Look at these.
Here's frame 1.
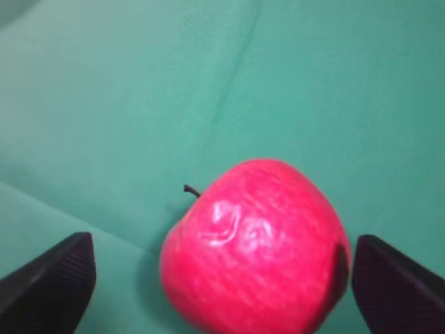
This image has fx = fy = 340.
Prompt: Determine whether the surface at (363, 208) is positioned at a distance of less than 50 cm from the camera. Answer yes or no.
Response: Yes.

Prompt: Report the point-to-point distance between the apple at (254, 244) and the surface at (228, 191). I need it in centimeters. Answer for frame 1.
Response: ~2.1 cm.

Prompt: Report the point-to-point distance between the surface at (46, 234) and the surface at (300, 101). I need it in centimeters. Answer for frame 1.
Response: ~16.2 cm.

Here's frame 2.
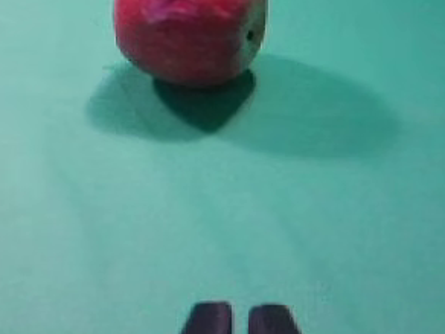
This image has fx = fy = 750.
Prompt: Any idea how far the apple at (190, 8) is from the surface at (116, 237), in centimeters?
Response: ~11.7 cm.

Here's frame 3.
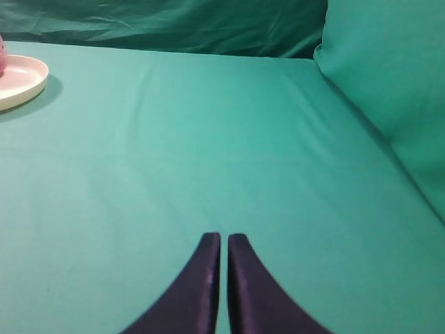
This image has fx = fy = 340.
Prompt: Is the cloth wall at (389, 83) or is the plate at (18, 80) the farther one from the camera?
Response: The plate.

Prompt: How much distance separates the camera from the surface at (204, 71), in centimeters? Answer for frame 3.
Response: ~61.5 cm.

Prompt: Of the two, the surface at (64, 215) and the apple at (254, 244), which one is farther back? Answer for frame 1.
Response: The surface at (64, 215).

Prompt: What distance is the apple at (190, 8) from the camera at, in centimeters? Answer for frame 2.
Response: ~36.2 cm.

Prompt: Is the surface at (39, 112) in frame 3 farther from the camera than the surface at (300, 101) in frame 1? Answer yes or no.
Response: Yes.

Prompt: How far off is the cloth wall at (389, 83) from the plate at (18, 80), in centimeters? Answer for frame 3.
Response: ~53.6 cm.

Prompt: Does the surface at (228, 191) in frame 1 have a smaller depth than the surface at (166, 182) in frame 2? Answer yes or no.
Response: Yes.

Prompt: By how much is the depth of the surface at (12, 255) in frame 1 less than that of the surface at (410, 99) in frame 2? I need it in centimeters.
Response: 21.6 cm.

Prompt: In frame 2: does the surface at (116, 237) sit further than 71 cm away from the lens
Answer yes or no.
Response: No.

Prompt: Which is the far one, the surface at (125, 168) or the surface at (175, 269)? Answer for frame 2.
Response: The surface at (125, 168).

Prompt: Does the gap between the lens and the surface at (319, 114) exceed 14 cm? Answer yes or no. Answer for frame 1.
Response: Yes.

